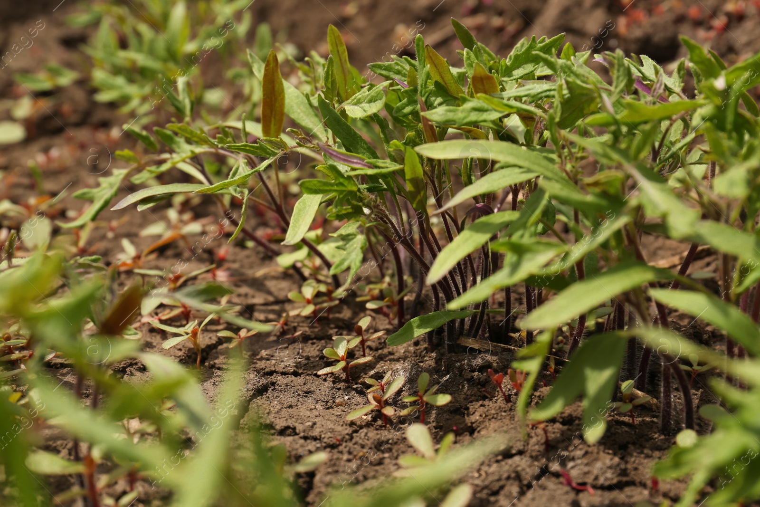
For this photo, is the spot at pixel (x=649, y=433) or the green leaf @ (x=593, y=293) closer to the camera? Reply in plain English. Of the spot at pixel (x=649, y=433) and the green leaf @ (x=593, y=293), nearest the camera position is the green leaf @ (x=593, y=293).
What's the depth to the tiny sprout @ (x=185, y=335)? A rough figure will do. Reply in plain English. The z-distance from the camera to the tiny sprout @ (x=185, y=335) is 274 millimeters.
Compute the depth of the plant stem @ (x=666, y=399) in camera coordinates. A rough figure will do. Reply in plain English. In camera coordinates, the plant stem @ (x=666, y=399) has a depth of 229 millimeters.
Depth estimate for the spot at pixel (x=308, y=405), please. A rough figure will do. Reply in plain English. The range from the camera to the spot at pixel (x=308, y=405) is 257 millimeters.
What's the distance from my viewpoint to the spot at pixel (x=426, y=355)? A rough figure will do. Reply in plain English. The scene depth at the spot at pixel (x=426, y=355) is 272 millimeters.
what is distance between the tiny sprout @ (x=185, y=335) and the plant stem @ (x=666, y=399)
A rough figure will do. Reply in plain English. The 3D distance between the tiny sprout @ (x=185, y=335) and the plant stem @ (x=666, y=399) comes to 148 millimeters.
